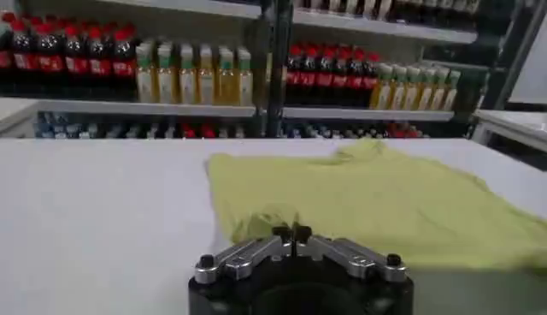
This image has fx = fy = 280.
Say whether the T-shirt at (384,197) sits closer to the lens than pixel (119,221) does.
no
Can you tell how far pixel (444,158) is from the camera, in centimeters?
about 67.1 cm
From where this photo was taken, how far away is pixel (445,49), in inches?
about 58.0 in
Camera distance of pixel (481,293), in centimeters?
about 30.6 cm
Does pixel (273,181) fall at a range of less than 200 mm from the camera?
no
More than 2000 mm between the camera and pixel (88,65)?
no
